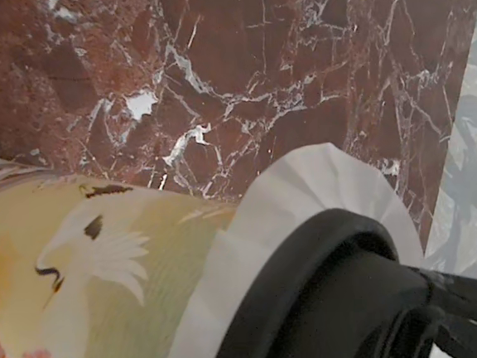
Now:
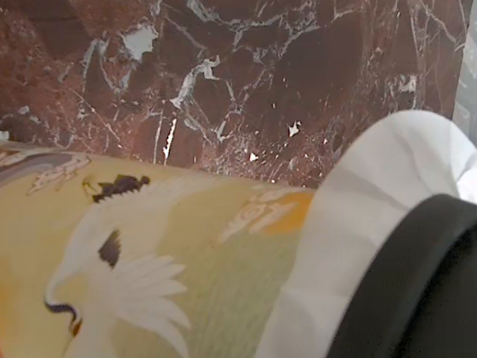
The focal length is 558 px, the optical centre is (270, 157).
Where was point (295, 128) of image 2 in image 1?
hidden
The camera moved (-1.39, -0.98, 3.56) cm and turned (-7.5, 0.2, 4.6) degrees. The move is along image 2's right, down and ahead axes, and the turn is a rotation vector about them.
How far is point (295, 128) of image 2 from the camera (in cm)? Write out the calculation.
Match in image 1: hidden, so can't triangulate
Estimated depth ≈ 39.8 cm
